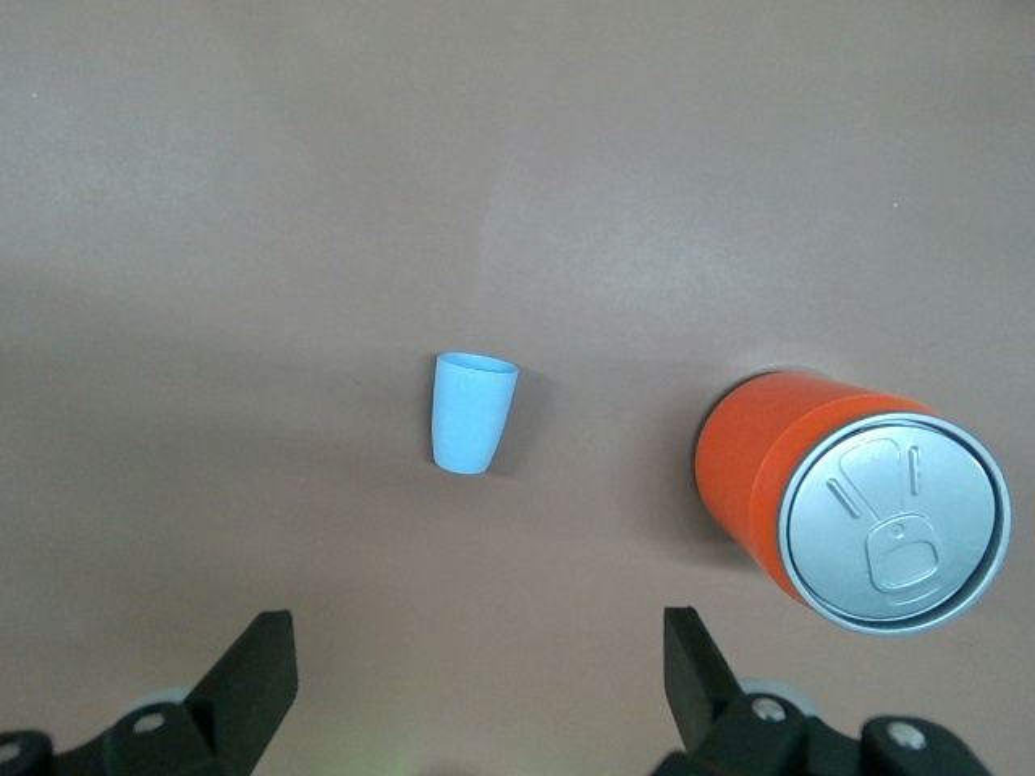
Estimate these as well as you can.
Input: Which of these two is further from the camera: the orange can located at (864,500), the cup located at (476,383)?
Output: The cup.
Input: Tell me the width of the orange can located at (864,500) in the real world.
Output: 16.9 centimeters.
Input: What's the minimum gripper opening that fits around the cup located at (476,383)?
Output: 6.9 centimeters.
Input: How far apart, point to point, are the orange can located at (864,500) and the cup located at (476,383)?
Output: 32.6 centimeters.
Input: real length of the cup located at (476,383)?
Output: 12.2 centimeters.
